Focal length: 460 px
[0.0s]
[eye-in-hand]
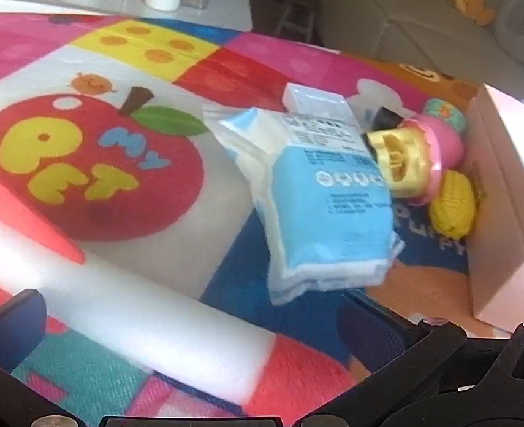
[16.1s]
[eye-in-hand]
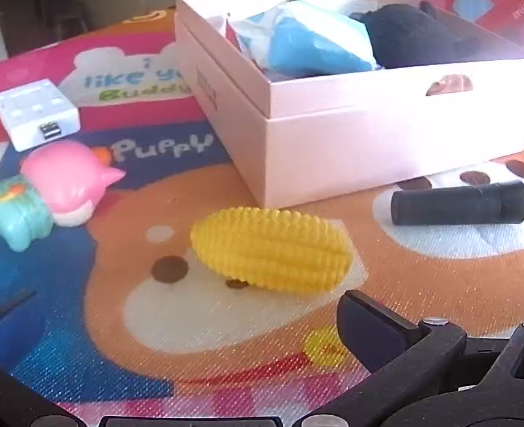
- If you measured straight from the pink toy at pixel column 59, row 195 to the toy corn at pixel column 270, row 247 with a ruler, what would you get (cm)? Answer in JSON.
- {"answer_cm": 10.0}
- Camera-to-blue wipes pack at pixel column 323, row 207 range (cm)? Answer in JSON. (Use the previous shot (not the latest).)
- {"answer_cm": 20.0}
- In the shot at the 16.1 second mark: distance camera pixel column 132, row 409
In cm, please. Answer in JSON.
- {"answer_cm": 14.3}
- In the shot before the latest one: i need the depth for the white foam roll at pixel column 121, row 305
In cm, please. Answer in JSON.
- {"answer_cm": 15.6}
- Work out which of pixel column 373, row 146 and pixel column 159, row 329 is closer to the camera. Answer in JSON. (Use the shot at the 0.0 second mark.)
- {"answer": "pixel column 159, row 329"}
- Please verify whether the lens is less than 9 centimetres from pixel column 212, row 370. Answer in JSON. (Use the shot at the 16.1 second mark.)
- {"answer": false}
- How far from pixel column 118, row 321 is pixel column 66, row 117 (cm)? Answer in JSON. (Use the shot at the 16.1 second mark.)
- {"answer_cm": 16.7}
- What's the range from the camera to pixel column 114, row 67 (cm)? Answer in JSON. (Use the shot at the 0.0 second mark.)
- {"answer_cm": 31.4}
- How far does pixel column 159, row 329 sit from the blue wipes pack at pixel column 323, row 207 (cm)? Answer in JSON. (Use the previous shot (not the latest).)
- {"answer_cm": 8.8}
